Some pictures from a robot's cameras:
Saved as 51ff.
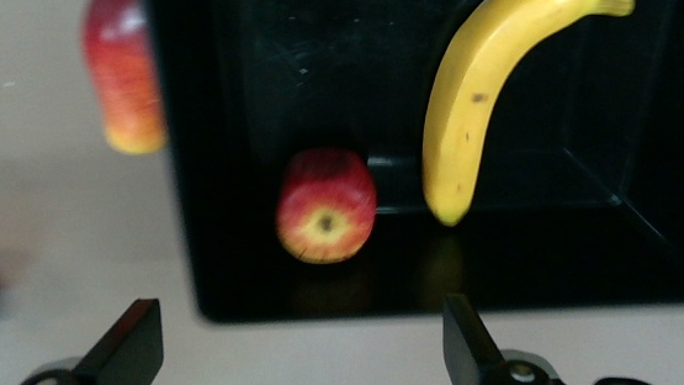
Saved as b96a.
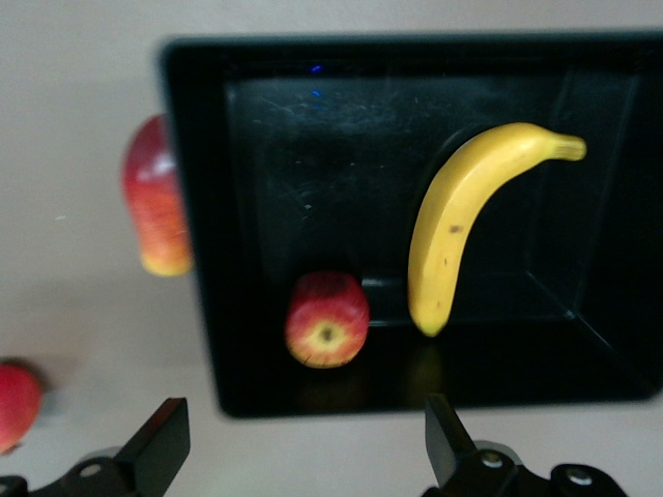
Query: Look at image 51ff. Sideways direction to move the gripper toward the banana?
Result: Right
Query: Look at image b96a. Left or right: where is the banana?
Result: Right
